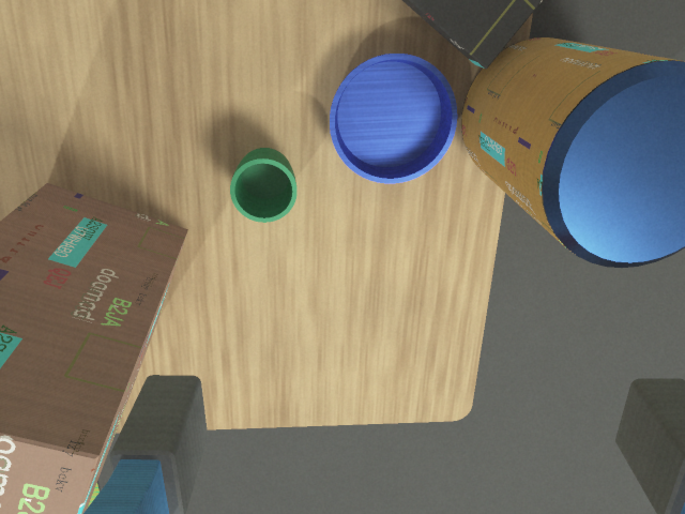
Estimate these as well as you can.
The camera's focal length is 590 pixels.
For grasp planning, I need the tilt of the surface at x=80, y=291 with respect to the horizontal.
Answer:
90 deg
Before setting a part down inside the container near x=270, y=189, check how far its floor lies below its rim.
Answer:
2.5 centimetres
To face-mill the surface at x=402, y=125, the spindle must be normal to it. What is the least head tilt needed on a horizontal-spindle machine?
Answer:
90 deg
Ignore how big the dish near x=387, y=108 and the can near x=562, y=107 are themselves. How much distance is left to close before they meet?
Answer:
0.6 centimetres
